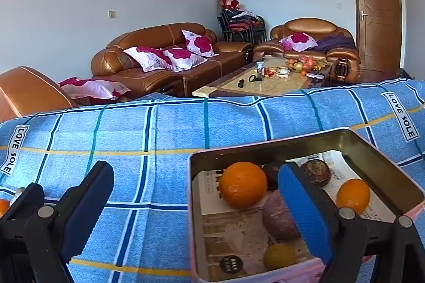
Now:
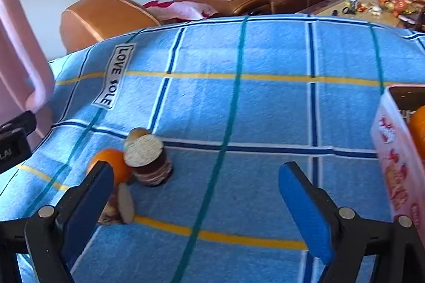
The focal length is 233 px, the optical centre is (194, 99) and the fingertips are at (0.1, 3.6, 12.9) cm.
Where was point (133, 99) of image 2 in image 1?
[24, 168]
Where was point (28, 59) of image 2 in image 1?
out of view
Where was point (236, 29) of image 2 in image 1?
[95, 116]
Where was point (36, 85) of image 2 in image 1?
out of view
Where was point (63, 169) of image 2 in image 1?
out of view
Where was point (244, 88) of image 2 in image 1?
[95, 162]
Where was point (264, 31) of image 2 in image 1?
[114, 117]
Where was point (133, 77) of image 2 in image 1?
[25, 152]
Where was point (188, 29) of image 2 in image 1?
[64, 116]
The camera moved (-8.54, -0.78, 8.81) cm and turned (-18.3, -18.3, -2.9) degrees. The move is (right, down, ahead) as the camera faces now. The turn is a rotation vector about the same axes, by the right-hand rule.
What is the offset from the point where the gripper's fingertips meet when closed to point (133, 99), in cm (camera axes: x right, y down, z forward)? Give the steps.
In image 1: (24, 168)
Lens distortion: too large to triangulate
Depth ≈ 25.4 cm
Right of the camera ≈ -6.8 cm
Down from the camera ≈ -0.1 cm
From the fingertips = (right, down, depth) − fingertips = (-6.8, -0.1, 25.4) − (0.1, 3.6, 12.9) = (-6.9, -3.7, 12.5) cm
Between the fingers? no
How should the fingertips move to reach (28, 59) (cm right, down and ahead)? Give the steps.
In image 1: out of view, so can't triangulate
Depth ≈ 20.0 cm
Right of the camera ≈ -17.8 cm
Down from the camera ≈ -4.3 cm
From the fingertips = (right, down, depth) − fingertips = (-17.8, -4.3, 20.0) − (0.1, 3.6, 12.9) = (-17.9, -7.9, 7.1) cm
Between the fingers? no
